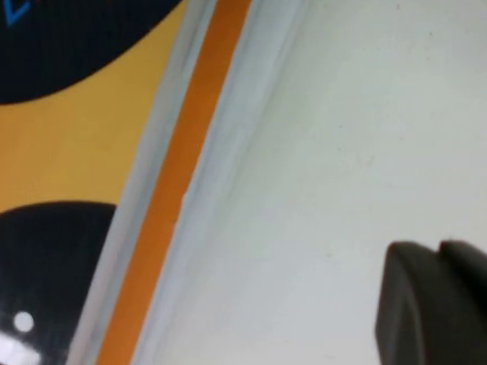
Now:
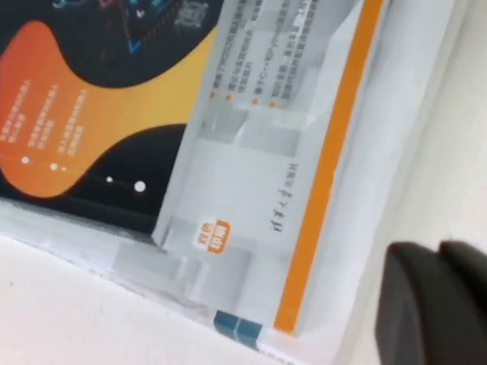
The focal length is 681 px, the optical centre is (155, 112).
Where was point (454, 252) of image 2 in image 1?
on the gripper
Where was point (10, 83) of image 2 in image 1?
out of view
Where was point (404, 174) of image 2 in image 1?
[289, 191]
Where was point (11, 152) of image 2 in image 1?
out of view
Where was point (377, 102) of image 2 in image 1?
[265, 92]
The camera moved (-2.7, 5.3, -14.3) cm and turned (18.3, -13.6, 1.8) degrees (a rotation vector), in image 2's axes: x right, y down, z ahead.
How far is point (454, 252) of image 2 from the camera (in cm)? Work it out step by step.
In image 1: it moves with the camera, so can't triangulate
Depth ≈ 9.8 cm
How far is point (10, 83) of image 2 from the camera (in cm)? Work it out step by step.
In image 1: out of view, so can't triangulate
Depth ≈ 36.0 cm
